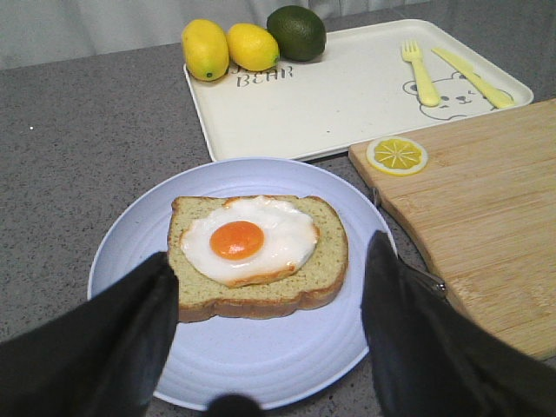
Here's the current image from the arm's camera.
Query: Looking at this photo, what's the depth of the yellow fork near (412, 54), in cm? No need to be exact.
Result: about 59 centimetres
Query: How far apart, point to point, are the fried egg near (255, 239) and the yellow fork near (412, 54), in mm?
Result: about 403 millimetres
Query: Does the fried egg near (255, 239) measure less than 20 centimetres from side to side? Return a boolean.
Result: true
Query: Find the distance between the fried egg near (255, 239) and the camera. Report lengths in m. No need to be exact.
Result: about 0.32 metres
